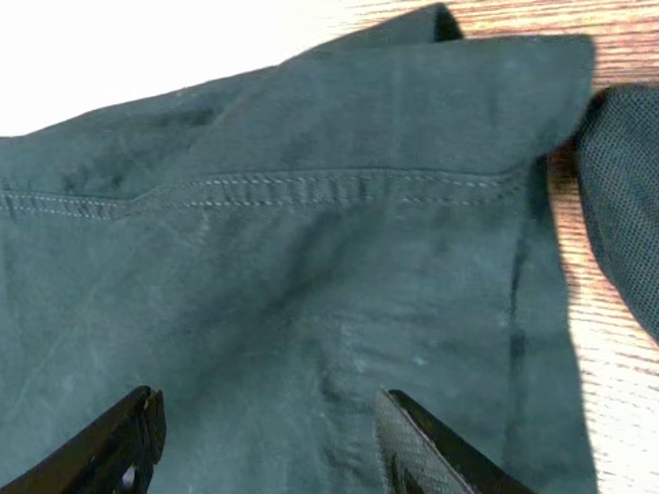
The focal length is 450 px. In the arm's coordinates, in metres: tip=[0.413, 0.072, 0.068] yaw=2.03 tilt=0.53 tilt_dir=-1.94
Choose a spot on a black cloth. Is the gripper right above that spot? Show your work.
Black cloth: pixel (247, 262)
Going straight down, the gripper lands at: (344, 332)
Error right in the image ≈ -0.037 m
Error up in the image ≈ 0.024 m
Image right, in the arm's axes = (cos(yaw), sin(yaw)) = (cos(2.03), sin(2.03)) = (-0.443, 0.896)
Image up, in the arm's axes = (-sin(yaw), cos(yaw)) = (-0.896, -0.443)
Move = error right * image right + error up * image up = -0.037 * (-0.443, 0.896) + 0.024 * (-0.896, -0.443) = (-0.005, -0.044) m
Goal = tip + move = (0.413, 0.072) + (-0.005, -0.044) = (0.408, 0.028) m
Distance to move = sqrt((-0.005)^2 + (-0.044)^2) = 0.044 m
Lined up (within 0.02 m)? 0.044 >= 0.02, so no
